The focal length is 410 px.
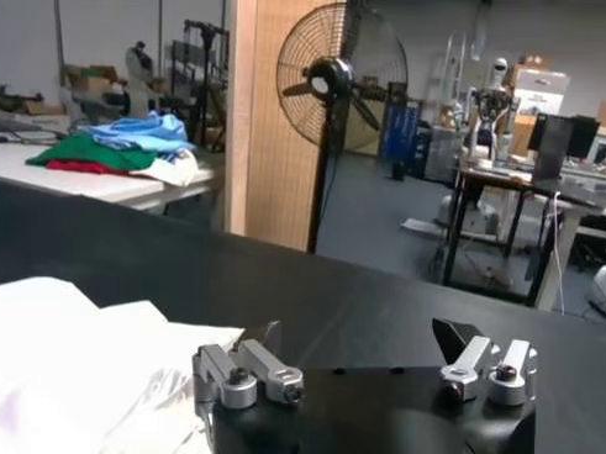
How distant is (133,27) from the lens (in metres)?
4.441

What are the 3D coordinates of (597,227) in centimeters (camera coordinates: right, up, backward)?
(262.6, -0.4, -337.6)

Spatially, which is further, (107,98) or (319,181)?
(107,98)

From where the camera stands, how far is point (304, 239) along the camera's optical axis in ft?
7.073

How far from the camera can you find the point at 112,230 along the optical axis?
66.3 centimetres

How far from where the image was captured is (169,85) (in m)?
4.951

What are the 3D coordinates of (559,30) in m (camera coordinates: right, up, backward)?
(4.014, 3.082, -6.019)

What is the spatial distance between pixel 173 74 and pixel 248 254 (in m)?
4.919

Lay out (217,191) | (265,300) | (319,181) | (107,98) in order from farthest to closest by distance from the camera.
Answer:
1. (107,98)
2. (319,181)
3. (217,191)
4. (265,300)

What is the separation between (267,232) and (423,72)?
5895 mm

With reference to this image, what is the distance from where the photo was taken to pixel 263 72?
1942 millimetres

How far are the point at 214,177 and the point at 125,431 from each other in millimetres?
981

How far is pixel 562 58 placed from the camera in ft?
19.933

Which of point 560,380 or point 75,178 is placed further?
point 75,178

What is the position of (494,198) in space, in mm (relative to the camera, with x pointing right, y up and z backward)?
(1883, 286, -3843)

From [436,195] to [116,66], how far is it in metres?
3.916

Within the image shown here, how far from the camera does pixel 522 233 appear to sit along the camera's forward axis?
3.533m

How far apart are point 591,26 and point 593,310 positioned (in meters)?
5.593

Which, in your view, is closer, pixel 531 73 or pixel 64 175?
pixel 64 175

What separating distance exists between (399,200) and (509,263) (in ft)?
5.923

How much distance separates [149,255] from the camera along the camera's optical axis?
588mm

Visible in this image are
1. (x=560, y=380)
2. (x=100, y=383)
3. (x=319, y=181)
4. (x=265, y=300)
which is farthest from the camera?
(x=319, y=181)

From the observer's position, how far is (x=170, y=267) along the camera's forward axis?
0.560 meters
